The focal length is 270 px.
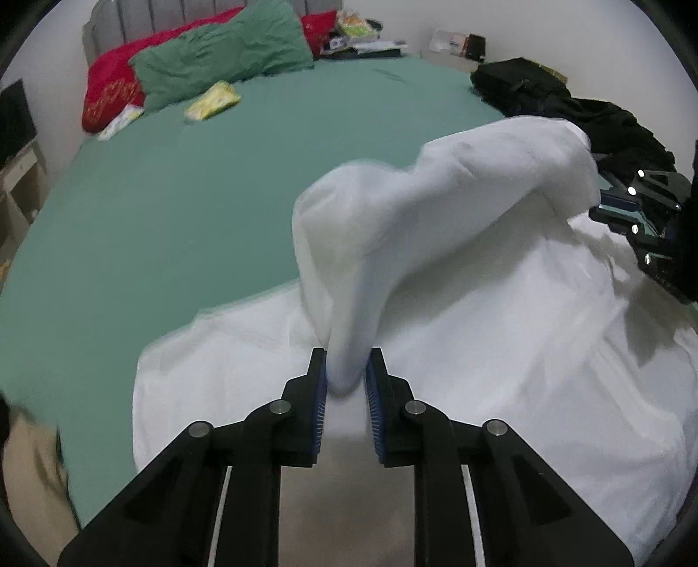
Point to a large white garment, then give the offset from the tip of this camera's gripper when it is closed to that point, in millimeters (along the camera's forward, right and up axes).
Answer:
(501,331), offset (3, 89, 8)

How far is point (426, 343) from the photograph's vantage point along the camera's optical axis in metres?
0.131

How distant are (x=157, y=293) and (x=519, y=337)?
24.7cm

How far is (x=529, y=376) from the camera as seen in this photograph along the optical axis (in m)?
0.118

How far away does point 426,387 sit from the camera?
11.8 centimetres

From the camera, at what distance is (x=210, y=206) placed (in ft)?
0.732

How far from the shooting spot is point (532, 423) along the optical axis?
0.342 ft

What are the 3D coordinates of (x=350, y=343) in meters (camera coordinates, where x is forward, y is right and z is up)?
(0.112, 0.002, -0.025)

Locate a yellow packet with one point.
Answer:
[212, 100]

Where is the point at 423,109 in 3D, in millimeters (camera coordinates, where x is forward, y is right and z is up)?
(365, 129, 291)

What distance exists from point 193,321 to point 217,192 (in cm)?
14.4

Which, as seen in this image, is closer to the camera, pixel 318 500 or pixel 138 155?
pixel 318 500

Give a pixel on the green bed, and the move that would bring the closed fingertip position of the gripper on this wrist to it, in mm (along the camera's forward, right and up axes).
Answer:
[174, 209], offset (96, -173, 112)

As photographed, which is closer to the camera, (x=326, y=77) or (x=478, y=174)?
(x=478, y=174)

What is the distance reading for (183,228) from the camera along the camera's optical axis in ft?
0.682

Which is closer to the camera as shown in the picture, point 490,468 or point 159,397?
point 490,468

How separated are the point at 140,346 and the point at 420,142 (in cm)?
34.4

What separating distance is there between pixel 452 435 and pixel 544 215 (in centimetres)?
20.1

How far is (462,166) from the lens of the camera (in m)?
0.111

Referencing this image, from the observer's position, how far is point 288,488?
101 millimetres
